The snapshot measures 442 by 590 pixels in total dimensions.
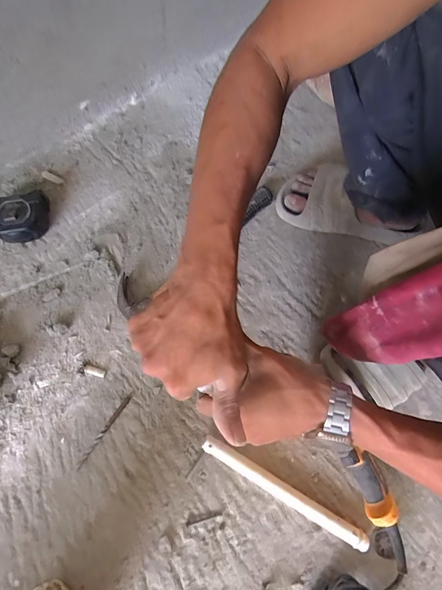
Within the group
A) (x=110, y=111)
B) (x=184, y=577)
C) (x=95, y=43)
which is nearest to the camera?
(x=184, y=577)

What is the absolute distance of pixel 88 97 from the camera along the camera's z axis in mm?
577

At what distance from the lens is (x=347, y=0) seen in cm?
21.3

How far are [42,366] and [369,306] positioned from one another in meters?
0.458

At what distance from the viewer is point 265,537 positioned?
0.422 metres

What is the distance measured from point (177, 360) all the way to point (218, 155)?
0.173 metres

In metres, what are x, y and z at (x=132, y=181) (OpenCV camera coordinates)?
(-0.162, -0.208, 0.590)

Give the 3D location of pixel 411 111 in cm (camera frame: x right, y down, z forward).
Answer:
(18.5, -17.8, 31.3)

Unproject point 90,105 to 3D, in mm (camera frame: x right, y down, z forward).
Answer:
(-239, -347, 591)

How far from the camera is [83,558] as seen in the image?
413 millimetres

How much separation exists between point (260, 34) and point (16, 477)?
58.5 cm

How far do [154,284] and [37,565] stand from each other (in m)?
0.399

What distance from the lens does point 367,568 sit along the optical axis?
41.1cm

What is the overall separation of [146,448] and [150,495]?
59 millimetres

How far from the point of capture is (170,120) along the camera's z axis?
2.076ft

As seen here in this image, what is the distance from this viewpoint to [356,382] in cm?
44.6

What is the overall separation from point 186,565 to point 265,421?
11.15 inches

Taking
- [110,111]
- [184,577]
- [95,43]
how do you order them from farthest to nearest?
[110,111]
[95,43]
[184,577]

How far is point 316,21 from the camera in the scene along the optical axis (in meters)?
0.231

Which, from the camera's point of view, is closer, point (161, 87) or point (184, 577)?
point (184, 577)

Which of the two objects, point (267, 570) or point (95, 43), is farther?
point (95, 43)

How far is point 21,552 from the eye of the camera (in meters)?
0.414
